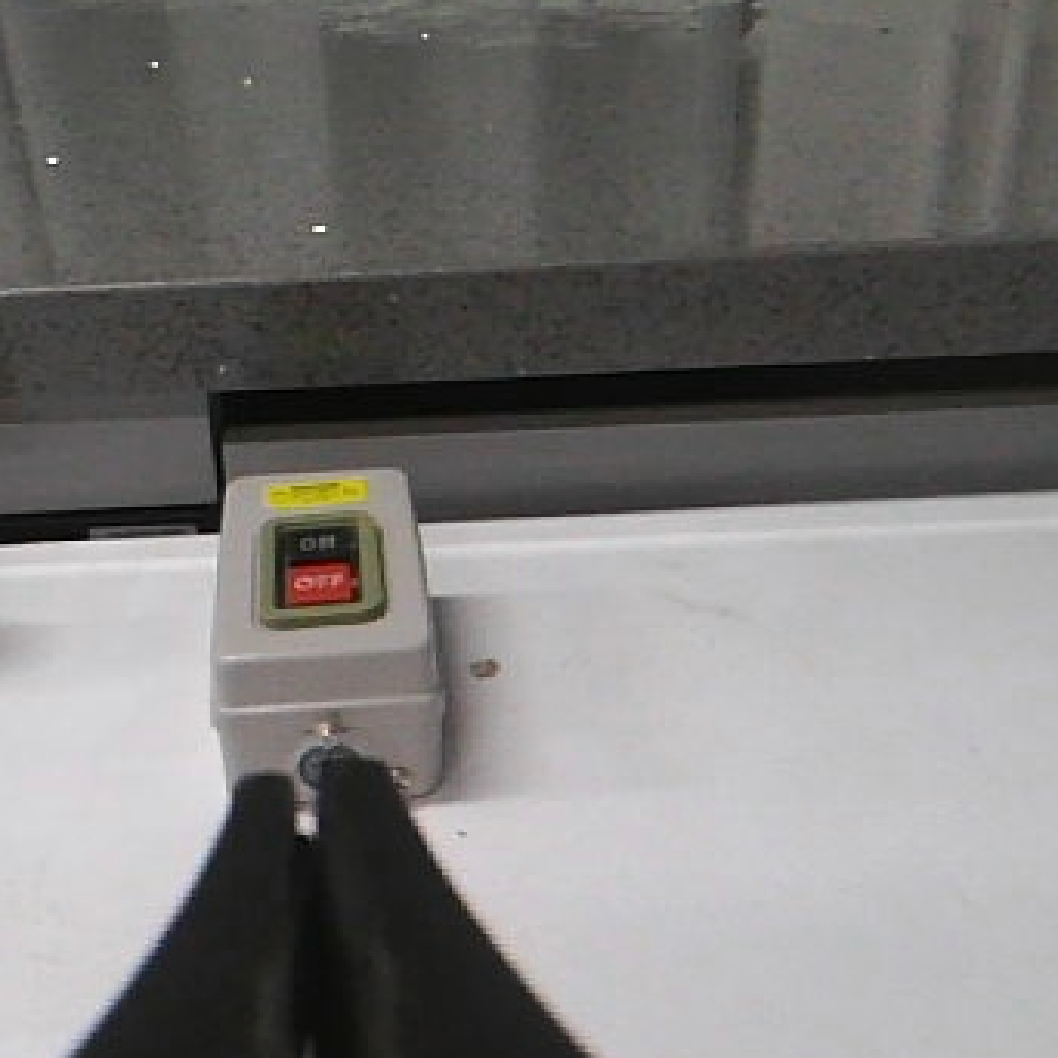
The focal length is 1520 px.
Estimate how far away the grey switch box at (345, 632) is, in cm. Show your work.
True size ≈ 5.5 cm
Opposite edges: (215, 632), (431, 632)
Size in pixels = 431 - 215 = 216 px
Depth = focal length * true size / size in pixels = 1520 * 5.5 / 216 = 38.7 cm
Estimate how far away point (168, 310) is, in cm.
49.2
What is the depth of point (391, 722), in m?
0.383
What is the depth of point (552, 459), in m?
0.530
